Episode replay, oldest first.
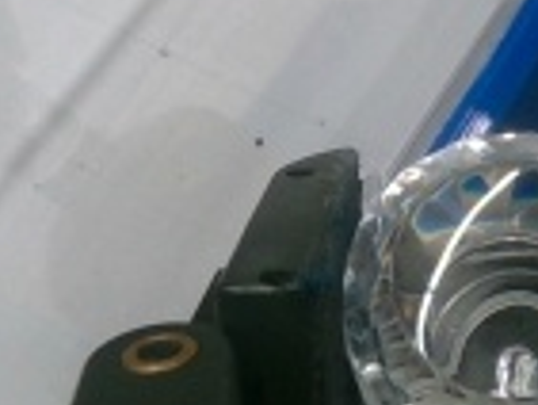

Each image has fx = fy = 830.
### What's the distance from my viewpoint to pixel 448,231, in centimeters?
9.6 centimeters.

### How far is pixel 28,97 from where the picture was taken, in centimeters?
19.1 centimeters.

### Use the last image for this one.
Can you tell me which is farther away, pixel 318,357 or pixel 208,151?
Pixel 208,151.

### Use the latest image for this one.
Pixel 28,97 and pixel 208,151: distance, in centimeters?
4.1 centimeters.

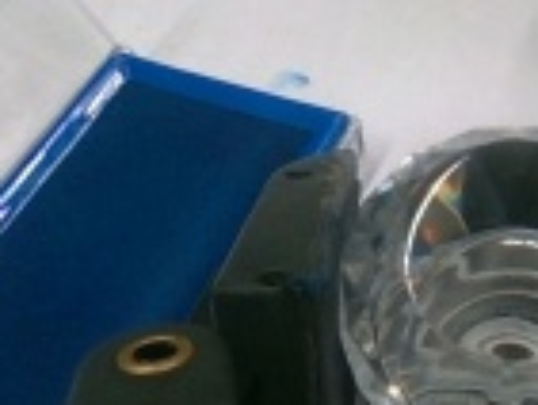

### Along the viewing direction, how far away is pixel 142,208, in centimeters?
24.4 centimeters.

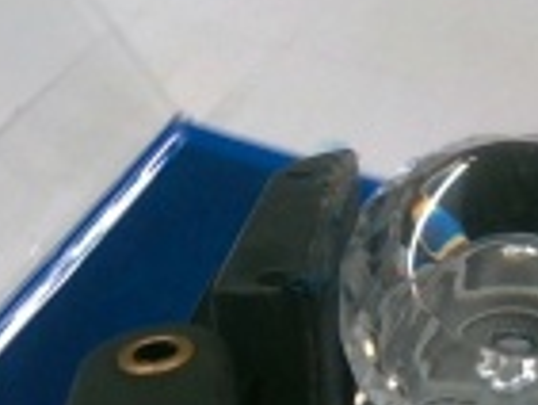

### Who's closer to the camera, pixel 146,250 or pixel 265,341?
Pixel 265,341.

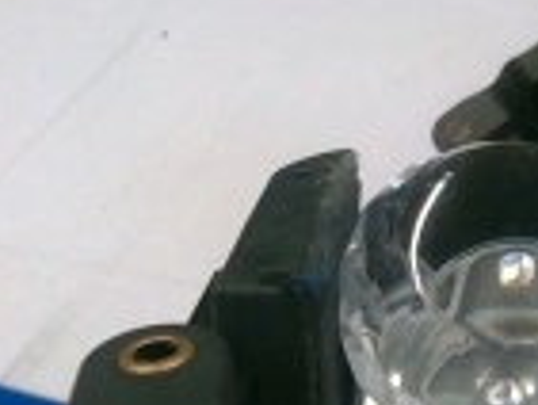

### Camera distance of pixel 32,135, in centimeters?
39.4 centimeters.

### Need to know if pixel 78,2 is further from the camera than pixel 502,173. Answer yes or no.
Yes.

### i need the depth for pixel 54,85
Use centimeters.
42.2 centimeters.

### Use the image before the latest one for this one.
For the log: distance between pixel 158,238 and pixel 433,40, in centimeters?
14.3 centimeters.

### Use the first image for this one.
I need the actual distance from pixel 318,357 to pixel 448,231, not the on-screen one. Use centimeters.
2.4 centimeters.

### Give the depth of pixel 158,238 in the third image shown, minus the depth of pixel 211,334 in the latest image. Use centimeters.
19.0 centimeters.

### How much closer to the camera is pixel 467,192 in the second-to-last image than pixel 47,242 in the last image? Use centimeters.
24.1 centimeters.

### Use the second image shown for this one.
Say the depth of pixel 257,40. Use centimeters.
29.9 centimeters.

